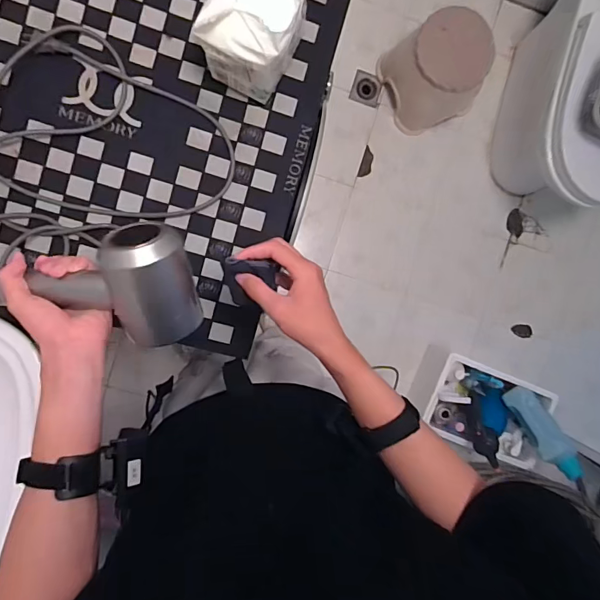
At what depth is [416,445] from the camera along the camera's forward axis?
1.418ft

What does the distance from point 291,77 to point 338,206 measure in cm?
93.9

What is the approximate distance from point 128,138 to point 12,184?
0.174 m

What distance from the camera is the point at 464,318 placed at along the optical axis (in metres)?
1.639

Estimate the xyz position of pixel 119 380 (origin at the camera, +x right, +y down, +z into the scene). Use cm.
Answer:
(-62.4, 27.8, 149.1)

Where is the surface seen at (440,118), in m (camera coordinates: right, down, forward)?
(0.511, -0.662, 1.580)

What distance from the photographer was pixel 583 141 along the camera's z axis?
1183mm

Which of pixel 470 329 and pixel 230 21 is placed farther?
pixel 470 329

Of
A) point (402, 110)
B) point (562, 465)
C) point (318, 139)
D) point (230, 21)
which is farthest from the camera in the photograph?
point (402, 110)

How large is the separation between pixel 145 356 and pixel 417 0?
1594mm

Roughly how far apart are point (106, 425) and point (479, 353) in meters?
1.394

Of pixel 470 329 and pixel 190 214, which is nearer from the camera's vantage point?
pixel 190 214

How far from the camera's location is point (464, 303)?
1.633 meters

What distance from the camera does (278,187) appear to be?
25.72 inches

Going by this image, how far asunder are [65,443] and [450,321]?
147.9cm

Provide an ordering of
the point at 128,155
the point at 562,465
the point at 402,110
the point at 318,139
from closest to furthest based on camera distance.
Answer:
the point at 128,155 < the point at 318,139 < the point at 562,465 < the point at 402,110

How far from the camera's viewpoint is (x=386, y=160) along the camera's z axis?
1599 mm

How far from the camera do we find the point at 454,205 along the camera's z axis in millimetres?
1655

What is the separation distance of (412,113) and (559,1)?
55.5cm

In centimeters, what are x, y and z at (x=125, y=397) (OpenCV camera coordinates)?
(-59.8, 33.5, 147.9)

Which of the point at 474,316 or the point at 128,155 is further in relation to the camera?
the point at 474,316

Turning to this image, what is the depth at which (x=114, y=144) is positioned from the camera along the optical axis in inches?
24.64

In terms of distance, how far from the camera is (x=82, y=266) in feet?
1.417
